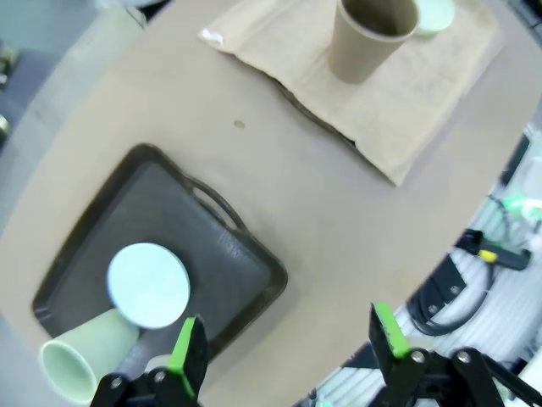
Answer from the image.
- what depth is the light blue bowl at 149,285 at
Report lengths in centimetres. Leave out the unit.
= 37.0
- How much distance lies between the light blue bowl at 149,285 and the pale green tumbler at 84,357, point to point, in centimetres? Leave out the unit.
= 12.9
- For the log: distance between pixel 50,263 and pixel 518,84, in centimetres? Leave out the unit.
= 90.4
